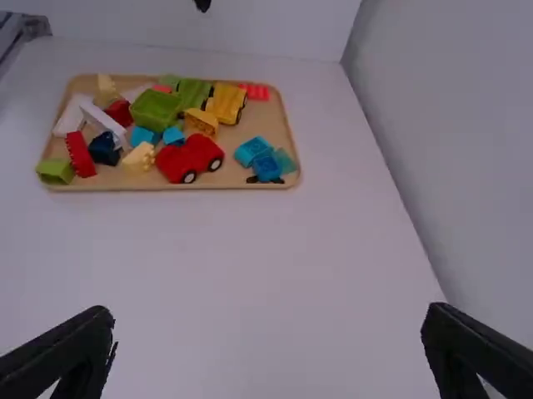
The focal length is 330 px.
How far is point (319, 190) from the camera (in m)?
0.521
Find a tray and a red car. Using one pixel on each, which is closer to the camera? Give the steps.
Tray: pixel (263, 120), depth ≈ 59.9 cm
Red car: pixel (198, 155), depth ≈ 48.2 cm
Depths: 48.2 < 59.9
Answer: red car
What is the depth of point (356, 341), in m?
0.385
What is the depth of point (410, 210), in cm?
55.6
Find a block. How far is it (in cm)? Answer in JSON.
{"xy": [52, 170], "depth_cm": 42.1}
